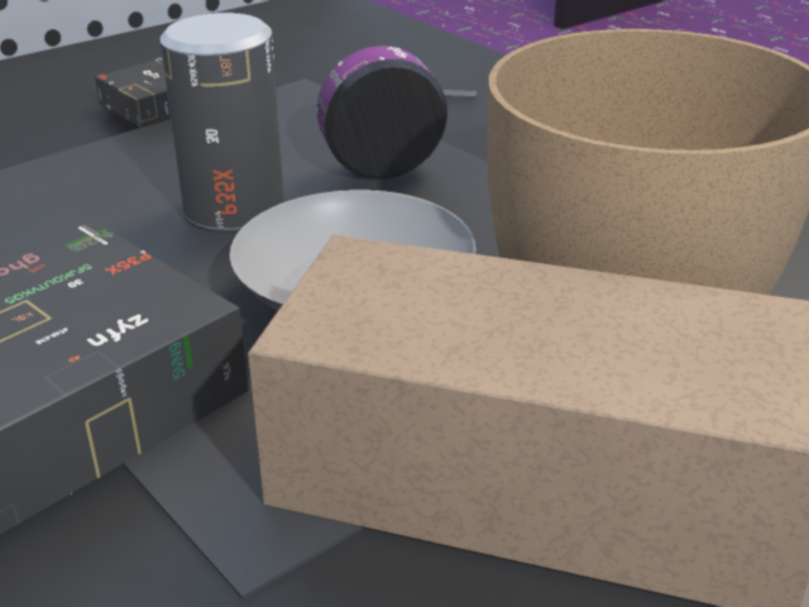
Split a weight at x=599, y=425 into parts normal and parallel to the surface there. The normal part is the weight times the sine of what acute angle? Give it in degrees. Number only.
0
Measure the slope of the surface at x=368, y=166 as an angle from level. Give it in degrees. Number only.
89
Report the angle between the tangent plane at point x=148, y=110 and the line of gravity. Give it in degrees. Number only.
0
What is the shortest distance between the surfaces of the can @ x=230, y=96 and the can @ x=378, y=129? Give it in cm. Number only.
3.6
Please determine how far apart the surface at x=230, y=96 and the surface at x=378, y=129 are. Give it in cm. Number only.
12.2
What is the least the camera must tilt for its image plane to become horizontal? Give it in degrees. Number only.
57
